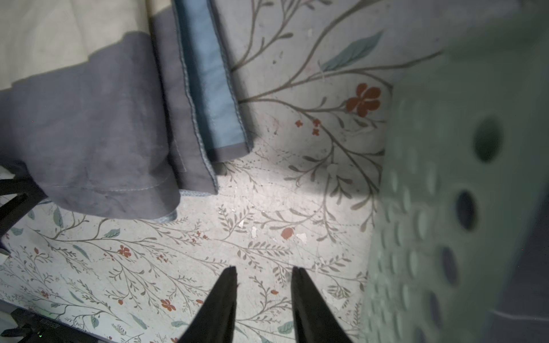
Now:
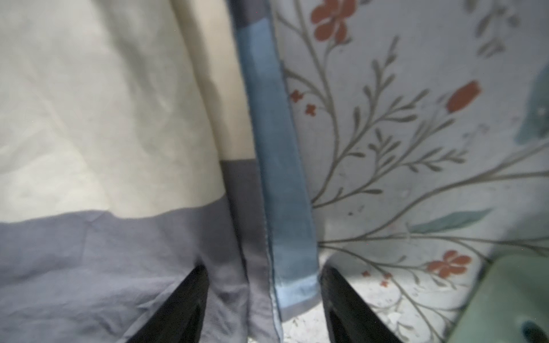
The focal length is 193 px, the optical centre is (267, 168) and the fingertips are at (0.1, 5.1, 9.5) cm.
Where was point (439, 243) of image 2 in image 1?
[350, 78]
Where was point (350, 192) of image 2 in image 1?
[270, 40]
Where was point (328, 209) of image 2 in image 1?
[258, 61]
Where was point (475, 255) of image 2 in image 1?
[383, 85]
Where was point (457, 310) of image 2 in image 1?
[383, 153]
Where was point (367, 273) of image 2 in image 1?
[300, 122]
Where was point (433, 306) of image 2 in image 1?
[362, 151]
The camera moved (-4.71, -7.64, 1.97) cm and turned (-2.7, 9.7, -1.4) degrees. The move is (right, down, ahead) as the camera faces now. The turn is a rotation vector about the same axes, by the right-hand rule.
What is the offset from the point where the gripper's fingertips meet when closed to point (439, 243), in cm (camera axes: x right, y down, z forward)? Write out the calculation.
Same point in image 1: (350, 78)
Lens distortion: small
With the camera's turn undone = (350, 78) rotated by (2.7, -9.7, 1.4) degrees = (317, 74)
Shift in y = 74 - 243 = -169 px
Pixels from centre = 74 - 168 = -94 px
Depth = (focal length * move down - pixels from centre * move ahead) / shift = (193 * (-7.64) - (-94) * 1.97) / (-169) = (-1474.52 - (-185.18)) / (-169) = -1289.34 / (-169) = 7.6 cm
Right of the camera: about 6.8 cm
Down from the camera: about 2.8 cm
From the fingertips = (right, down, depth) - fingertips = (6.8, 2.8, 7.6) - (0.1, 5.1, 9.5) = (6.7, -2.3, -1.9) cm
Would the fingertips close on that exact spot? no
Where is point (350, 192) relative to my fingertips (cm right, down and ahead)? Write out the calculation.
Same point in image 1: (270, 40)
Lens distortion: small
With the camera's turn undone = (270, 40) rotated by (2.7, -9.7, 1.4) degrees = (240, 25)
Shift in y = 25 - 192 = -167 px
Pixels from centre = 25 - 168 = -143 px
Depth = (focal length * move down - pixels from centre * move ahead) / shift = (193 * (-7.64) - (-143) * 1.97) / (-167) = (-1474.52 - (-281.71)) / (-167) = -1192.81 / (-167) = 7.1 cm
Right of the camera = (x - centre x) * depth / focal length = (350 - 267) * 7.1 / 193 = 3.1 cm
Down from the camera = (y - centre y) * depth / focal length = (192 - 168) * 7.1 / 193 = 0.9 cm
From the fingertips = (right, down, depth) - fingertips = (3.1, 0.9, 7.1) - (0.1, 5.1, 9.5) = (3.0, -4.2, -2.4) cm
Would the fingertips close on that exact spot? no
